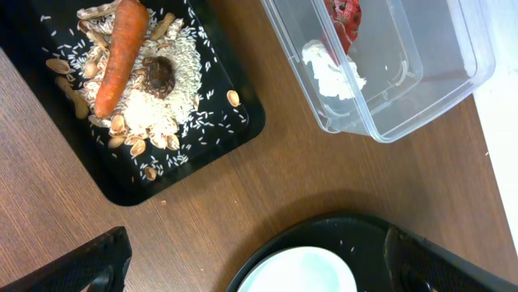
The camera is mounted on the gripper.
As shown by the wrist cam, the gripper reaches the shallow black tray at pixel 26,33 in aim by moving up.
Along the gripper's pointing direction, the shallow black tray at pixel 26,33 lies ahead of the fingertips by 21.1 centimeters.
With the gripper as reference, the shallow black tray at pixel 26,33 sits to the left.
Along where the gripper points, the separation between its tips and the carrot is 21.7 centimeters.
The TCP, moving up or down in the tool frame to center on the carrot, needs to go 7.4 centimeters up.
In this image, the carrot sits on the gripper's left.
